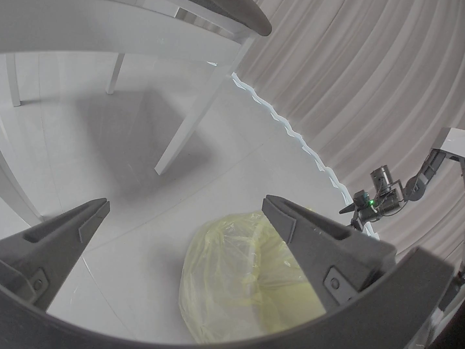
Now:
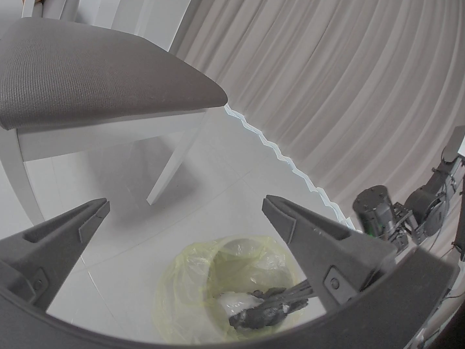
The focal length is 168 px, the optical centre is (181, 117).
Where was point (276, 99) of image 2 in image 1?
[289, 72]
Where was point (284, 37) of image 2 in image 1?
[299, 8]
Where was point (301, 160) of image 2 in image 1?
[312, 137]
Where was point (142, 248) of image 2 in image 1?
[151, 226]
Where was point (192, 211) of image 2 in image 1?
[207, 183]
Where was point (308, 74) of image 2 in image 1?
[323, 47]
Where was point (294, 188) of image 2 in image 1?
[305, 165]
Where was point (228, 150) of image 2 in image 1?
[240, 120]
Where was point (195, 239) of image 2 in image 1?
[211, 215]
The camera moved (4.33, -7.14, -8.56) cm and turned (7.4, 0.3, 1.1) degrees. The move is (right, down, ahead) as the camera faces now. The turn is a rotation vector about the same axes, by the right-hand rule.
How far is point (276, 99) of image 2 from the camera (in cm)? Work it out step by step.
Match in image 1: (289, 72)
Lens distortion: too large to triangulate
Depth ≈ 133.8 cm
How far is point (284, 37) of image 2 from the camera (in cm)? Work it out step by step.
Match in image 1: (299, 8)
Lens distortion: too large to triangulate
Depth ≈ 123.9 cm
